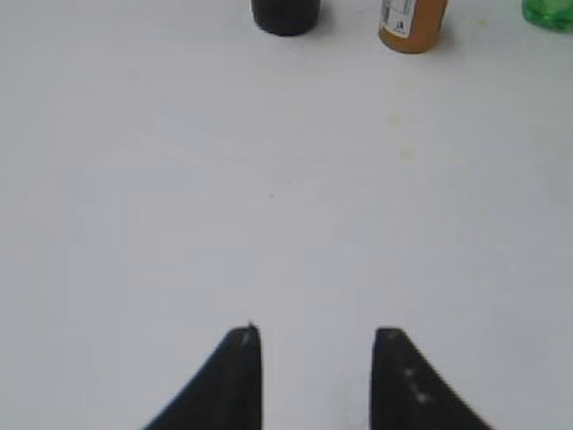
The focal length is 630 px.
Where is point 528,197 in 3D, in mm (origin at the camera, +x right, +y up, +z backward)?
(164, 12, -424)

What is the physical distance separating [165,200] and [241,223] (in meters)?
0.053

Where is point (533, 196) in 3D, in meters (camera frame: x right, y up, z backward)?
(0.168, 0.013, -0.425)

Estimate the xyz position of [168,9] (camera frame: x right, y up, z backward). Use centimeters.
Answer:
(-10.3, 17.9, -54.9)

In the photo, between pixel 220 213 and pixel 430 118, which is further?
pixel 430 118

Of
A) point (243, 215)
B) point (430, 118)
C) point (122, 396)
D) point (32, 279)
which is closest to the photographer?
point (122, 396)

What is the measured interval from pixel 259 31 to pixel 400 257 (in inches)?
9.93

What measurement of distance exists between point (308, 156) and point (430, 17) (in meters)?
0.162

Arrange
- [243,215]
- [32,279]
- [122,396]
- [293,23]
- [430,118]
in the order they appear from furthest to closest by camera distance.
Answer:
1. [293,23]
2. [430,118]
3. [243,215]
4. [32,279]
5. [122,396]

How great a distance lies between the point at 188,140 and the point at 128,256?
0.105 metres

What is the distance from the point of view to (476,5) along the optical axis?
57.0cm

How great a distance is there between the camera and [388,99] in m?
0.485

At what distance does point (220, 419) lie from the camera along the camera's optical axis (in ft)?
0.280

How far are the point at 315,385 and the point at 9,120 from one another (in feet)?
0.956

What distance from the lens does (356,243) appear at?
396 mm

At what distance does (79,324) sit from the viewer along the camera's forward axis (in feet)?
1.171

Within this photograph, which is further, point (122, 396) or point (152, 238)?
point (152, 238)

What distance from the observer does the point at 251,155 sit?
1.451 ft

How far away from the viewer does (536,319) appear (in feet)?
1.196

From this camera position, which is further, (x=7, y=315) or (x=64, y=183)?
(x=64, y=183)

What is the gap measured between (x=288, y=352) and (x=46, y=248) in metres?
0.162

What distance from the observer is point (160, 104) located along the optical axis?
0.473 m

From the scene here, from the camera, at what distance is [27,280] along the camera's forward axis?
37.4cm
